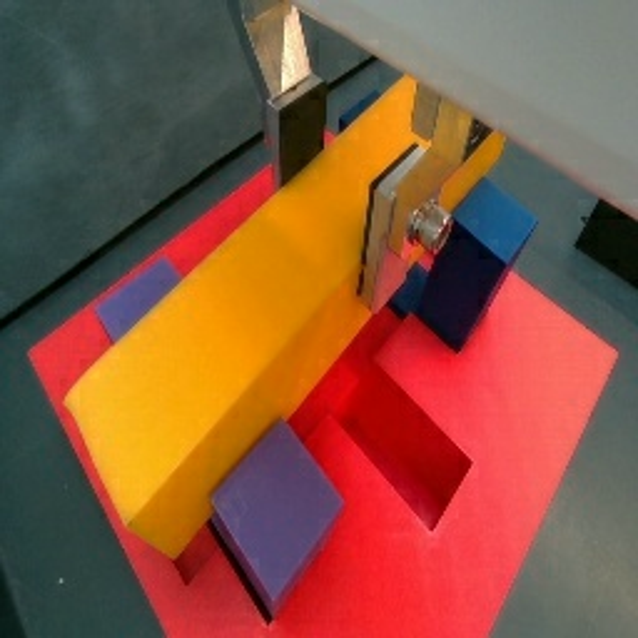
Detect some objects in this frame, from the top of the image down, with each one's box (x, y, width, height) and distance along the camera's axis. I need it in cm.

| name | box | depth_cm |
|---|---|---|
| red board | [30, 169, 586, 469] | 20.0 |
| blue block | [416, 179, 120, 172] | 17.1 |
| purple block | [97, 259, 85, 82] | 14.8 |
| blue block | [389, 264, 40, 55] | 23.7 |
| purple block | [212, 421, 132, 197] | 11.8 |

